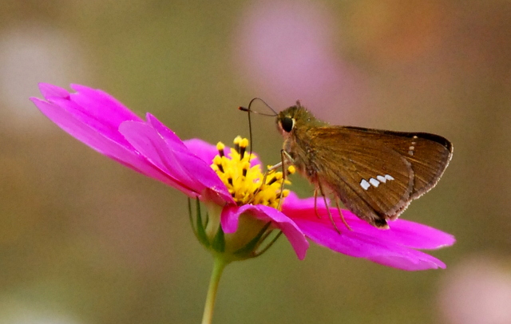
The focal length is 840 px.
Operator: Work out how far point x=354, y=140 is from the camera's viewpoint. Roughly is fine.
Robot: 12 centimeters
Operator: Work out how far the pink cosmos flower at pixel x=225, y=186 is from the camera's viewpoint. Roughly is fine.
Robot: 10 centimeters
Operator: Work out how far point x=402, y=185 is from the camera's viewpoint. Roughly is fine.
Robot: 11 centimeters
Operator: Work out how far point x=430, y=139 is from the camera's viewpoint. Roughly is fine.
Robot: 11 centimeters
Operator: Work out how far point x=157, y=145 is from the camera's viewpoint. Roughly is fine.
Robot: 10 centimeters
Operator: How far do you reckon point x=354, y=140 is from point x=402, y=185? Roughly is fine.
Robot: 1 centimeter
